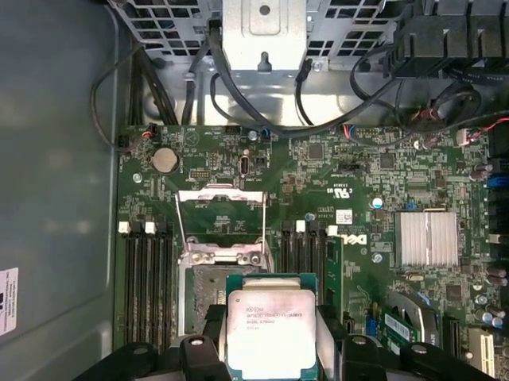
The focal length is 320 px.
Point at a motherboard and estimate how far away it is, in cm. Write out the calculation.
Location: (387, 222)
Opposite edges: (117, 240), (489, 256)
Span in pixels = √((489 - 117)² + (256 - 240)²) = 372 px
Physical span ≈ 29.9 cm
Distance from the camera = focal length · physical span / span in pixels = 320 · 29.9 / 372 = 25.7 cm
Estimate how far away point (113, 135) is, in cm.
25.2
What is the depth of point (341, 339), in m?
0.11
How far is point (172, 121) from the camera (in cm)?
27.2
